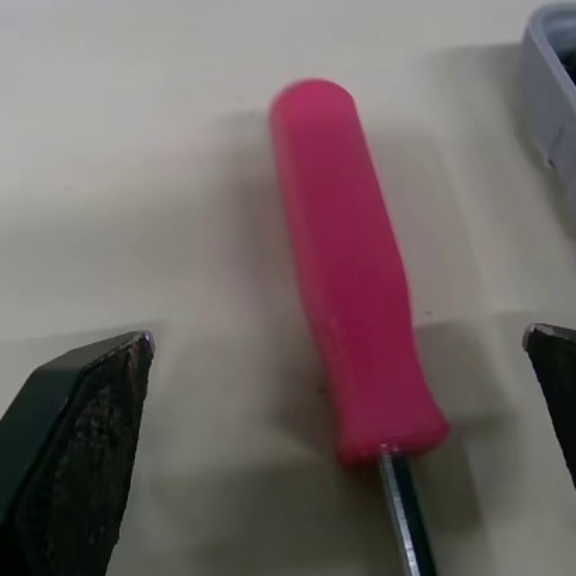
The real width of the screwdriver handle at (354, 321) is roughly 0.8 inches.
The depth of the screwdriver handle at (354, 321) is 3.9 inches.
